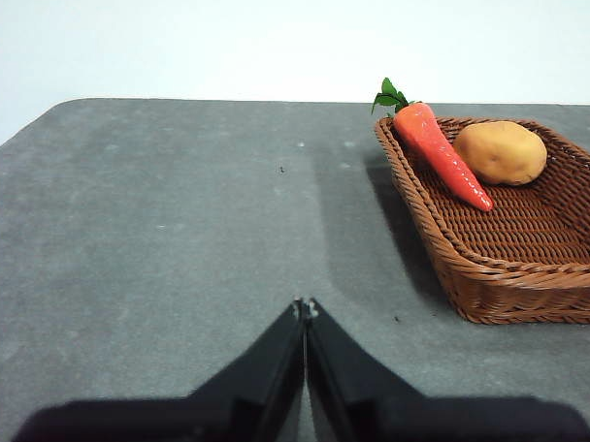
[INFO] point (440, 123) range from camera: 48.7 centimetres
[INFO] spatial distance point (37, 254) to point (33, 394): 13.9 centimetres
[INFO] extra depth of point (37, 254) over point (201, 370): 9.0 centimetres
[INFO] depth reading for point (33, 394): 24.3 centimetres
[INFO] viewer distance to point (223, 110): 67.9 centimetres
[INFO] point (445, 144) depth (from camera): 43.2 centimetres
